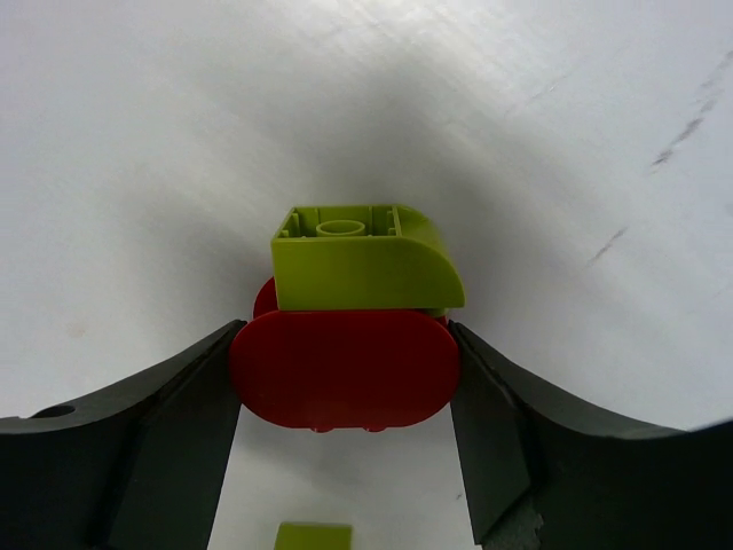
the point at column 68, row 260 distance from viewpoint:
15 cm.
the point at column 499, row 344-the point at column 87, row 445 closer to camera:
The point at column 87, row 445.
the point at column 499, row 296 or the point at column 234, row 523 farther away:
The point at column 234, row 523.
